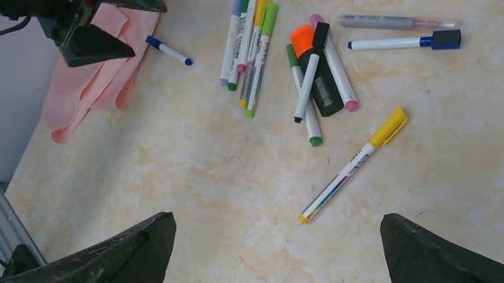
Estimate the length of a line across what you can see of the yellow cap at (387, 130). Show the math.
Physical size: about 4.1 cm
Edge pixels: (373, 147), (404, 112)
Size in the image = sqrt((404 - 373)^2 + (147 - 112)^2) = 47 px
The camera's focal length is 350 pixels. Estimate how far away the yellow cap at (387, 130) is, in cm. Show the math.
Distance from the camera = focal length * physical size / size in the image = 350 * 4.1 / 47 = 30.5 cm
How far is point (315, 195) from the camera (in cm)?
35.1
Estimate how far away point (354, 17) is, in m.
0.36
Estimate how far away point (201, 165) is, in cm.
43.5
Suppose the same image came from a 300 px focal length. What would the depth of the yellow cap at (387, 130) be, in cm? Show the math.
Distance from the camera = focal length * physical size / size in the image = 300 * 4.1 / 47 = 26.2 cm
